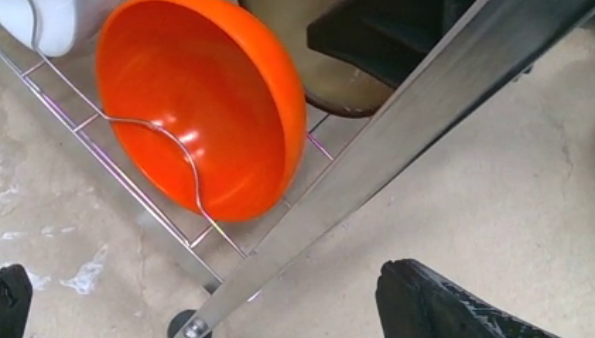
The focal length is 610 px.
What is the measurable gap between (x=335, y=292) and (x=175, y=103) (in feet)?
0.49

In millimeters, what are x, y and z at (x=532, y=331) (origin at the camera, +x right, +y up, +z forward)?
(38, -27, 103)

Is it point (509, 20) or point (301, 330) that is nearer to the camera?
point (509, 20)

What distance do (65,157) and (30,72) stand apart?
56 mm

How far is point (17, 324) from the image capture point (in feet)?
0.45

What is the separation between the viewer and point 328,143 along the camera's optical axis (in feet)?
1.29

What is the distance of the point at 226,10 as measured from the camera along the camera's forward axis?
0.24 metres

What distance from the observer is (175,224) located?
1.119ft

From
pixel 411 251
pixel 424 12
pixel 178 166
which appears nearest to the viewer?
pixel 424 12

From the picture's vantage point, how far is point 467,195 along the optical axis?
1.361 ft

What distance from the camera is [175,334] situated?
0.32 m

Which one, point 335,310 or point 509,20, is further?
point 335,310

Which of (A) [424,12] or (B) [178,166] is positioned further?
(B) [178,166]

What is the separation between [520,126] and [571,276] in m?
0.11

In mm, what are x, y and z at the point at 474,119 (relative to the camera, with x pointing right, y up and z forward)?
(123, 35, 439)

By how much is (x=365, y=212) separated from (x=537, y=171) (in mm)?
140

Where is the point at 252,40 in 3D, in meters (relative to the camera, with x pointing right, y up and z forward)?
(-0.018, 0.050, 0.236)

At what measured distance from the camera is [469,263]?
1.302 feet

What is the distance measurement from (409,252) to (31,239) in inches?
8.81

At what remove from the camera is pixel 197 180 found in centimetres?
29.6

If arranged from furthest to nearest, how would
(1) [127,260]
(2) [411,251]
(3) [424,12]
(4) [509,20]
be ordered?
1. (2) [411,251]
2. (1) [127,260]
3. (3) [424,12]
4. (4) [509,20]

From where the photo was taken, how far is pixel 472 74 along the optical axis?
0.11 m

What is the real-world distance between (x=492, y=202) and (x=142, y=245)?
23.4 centimetres
